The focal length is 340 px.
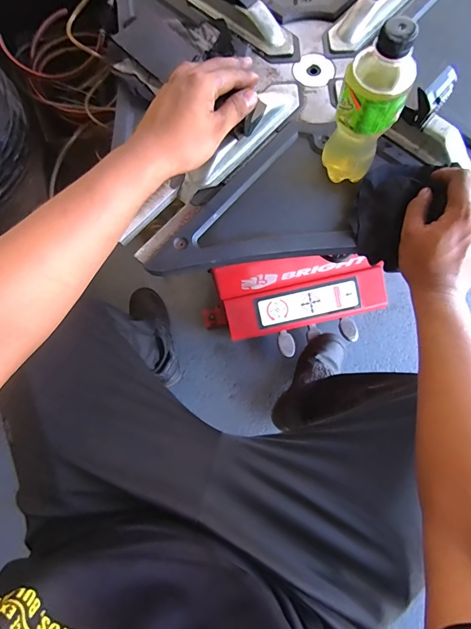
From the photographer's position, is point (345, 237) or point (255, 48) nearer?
point (345, 237)

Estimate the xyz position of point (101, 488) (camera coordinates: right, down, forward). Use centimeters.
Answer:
(-16.7, 21.6, 42.7)

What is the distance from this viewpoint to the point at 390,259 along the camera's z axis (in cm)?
43.7

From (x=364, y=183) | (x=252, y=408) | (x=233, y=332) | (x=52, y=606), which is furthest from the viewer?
(x=252, y=408)

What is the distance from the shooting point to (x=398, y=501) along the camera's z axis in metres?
0.390

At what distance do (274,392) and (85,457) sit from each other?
63.5 centimetres

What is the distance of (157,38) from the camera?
0.474 metres

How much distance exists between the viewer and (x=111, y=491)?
42.9 cm

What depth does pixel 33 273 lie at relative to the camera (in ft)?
0.925

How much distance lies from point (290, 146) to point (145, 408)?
39.8 centimetres

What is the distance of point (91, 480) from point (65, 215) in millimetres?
320

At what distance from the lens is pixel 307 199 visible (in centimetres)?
42.5

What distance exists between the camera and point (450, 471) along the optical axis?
272mm

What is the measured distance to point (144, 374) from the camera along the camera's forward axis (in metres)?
0.486

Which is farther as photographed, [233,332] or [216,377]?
[216,377]

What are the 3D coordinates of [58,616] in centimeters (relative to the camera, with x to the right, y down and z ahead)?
(-11.4, 19.4, 22.0)

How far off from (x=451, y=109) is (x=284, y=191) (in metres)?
0.245

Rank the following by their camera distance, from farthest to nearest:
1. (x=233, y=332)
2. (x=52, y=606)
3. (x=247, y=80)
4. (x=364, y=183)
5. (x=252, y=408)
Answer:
(x=252, y=408), (x=233, y=332), (x=364, y=183), (x=247, y=80), (x=52, y=606)

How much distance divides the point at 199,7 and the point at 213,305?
0.670 meters

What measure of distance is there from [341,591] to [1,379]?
16.48 inches

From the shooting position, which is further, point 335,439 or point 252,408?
point 252,408

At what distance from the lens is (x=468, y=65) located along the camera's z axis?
18.03 inches

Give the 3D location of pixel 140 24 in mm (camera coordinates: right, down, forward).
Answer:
(-134, -405, 479)
